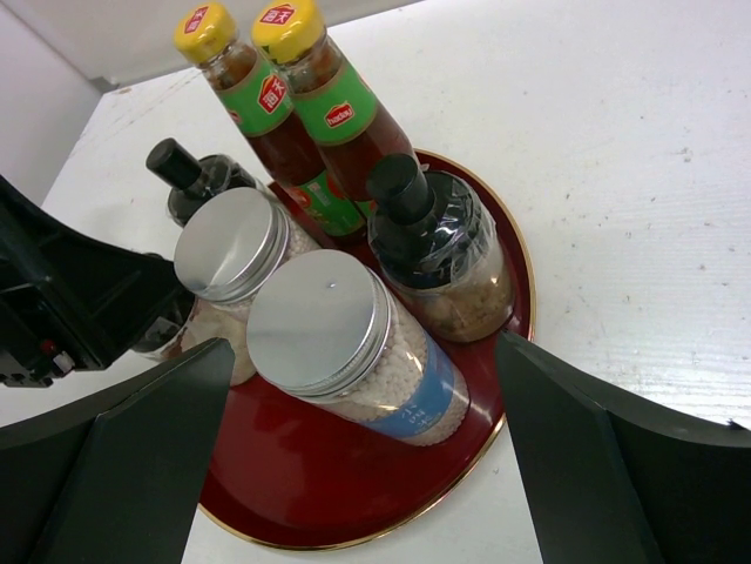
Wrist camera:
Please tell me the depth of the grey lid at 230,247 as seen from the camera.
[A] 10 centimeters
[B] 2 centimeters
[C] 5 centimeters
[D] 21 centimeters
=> D
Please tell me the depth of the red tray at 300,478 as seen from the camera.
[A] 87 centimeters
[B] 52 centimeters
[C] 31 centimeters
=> C
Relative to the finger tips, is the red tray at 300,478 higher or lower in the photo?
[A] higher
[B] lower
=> B
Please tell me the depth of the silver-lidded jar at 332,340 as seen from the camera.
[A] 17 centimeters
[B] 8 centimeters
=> A
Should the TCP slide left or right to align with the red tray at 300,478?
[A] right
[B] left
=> B
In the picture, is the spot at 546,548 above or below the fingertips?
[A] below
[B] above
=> A
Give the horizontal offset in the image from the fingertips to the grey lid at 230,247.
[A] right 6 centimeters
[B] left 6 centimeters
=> B
